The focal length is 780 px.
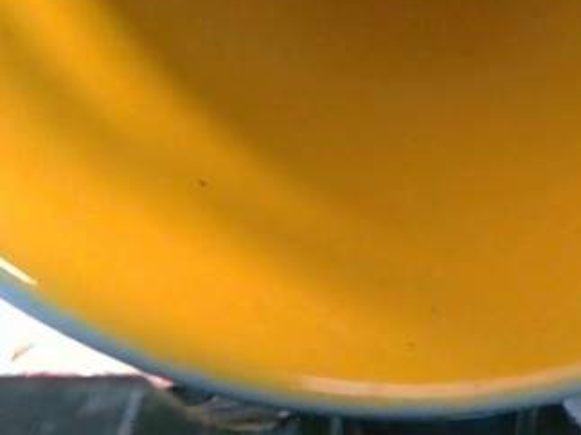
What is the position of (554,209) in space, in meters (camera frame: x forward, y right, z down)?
(0.074, 0.026, -0.001)

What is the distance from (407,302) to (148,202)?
0.026m

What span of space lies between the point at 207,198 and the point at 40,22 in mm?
26

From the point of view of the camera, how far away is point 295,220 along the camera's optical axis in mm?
79

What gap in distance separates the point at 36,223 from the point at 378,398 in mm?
31

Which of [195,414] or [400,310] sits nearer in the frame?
[195,414]

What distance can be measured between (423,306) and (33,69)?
45mm

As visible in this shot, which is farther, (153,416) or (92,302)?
(92,302)

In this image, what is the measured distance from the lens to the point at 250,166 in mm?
85

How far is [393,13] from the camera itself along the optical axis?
0.118 meters

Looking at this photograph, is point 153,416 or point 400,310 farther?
point 400,310

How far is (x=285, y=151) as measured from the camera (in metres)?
0.089

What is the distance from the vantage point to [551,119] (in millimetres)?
86

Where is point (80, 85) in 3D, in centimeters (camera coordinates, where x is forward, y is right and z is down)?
(8.4, -2.1, -1.4)

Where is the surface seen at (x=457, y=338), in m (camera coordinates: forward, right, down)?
(0.064, 0.014, 0.010)

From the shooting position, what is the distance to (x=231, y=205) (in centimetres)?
7.9

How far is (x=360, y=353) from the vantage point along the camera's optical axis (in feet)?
0.209

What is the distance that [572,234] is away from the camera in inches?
2.77

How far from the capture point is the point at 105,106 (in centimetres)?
8.3

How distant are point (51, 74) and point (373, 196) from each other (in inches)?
1.36
